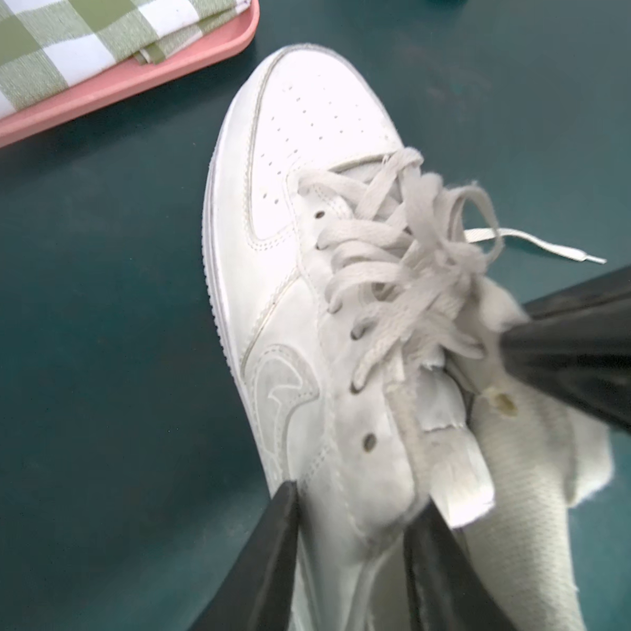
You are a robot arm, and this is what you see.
Question: Along the approach direction, how far must the gripper still advance to reach the pink tray near (72, 103)?
A. 12 cm B. 7 cm C. 20 cm
Answer: A.

Question: Left of the end effector or right of it, where's the pink tray near (72, 103)?
A. right B. left
Answer: B.

Question: tell me up or down in the wrist image to point at the pink tray near (72, 103)
A. up B. down
Answer: A.

